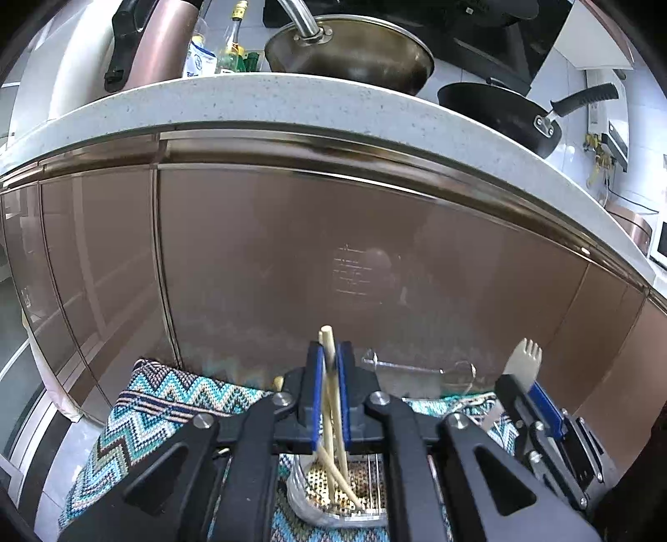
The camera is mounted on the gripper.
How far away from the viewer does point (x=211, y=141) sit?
17.4 cm
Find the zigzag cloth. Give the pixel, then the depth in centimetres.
(x=158, y=408), 22.2 cm
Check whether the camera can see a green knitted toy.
no
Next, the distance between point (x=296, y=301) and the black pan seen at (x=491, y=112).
49.8 cm
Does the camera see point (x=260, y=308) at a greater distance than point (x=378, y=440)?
yes
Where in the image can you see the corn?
no corn in this image
